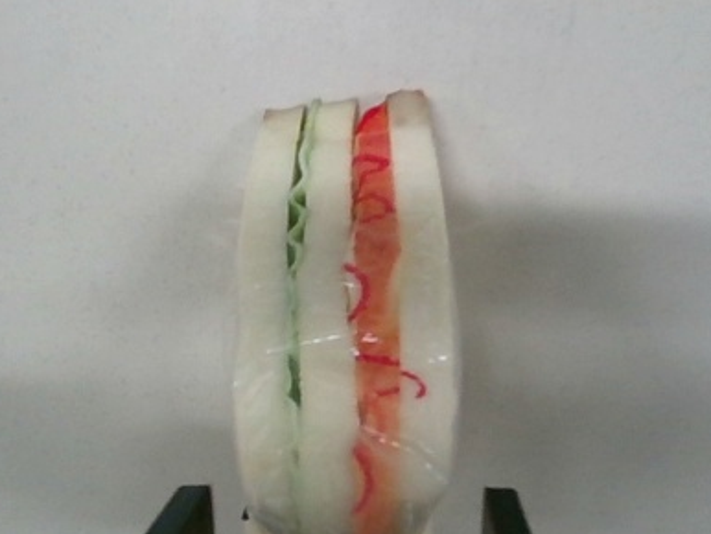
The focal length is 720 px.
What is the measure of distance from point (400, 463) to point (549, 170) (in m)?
0.104

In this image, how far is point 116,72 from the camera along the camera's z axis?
20.6cm

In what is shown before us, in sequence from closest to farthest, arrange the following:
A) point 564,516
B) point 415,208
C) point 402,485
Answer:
point 402,485 → point 415,208 → point 564,516

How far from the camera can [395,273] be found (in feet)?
0.539

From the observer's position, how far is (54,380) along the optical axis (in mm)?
230

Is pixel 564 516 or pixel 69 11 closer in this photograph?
pixel 69 11

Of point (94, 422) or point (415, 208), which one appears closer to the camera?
point (415, 208)

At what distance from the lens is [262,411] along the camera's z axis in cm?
15.0

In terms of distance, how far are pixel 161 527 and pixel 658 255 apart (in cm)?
15.7

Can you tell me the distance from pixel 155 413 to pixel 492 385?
108 mm

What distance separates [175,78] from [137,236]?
4.8 centimetres

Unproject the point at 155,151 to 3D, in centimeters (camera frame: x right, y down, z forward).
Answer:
(-5.7, -3.3, 21.1)

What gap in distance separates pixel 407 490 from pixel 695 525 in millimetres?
144

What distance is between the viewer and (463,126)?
0.204m

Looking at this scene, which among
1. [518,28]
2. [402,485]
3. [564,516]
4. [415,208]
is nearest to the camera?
[402,485]

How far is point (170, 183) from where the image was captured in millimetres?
213

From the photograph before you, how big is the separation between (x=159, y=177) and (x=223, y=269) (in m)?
0.032

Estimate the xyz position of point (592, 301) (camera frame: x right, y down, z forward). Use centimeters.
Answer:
(7.3, 1.0, 21.4)

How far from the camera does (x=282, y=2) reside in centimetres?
19.9

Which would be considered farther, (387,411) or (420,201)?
(420,201)

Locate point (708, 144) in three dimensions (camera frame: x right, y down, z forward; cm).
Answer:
(10.2, -3.6, 20.1)

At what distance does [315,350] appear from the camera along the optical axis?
0.511ft

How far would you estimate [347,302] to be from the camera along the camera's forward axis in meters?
0.161
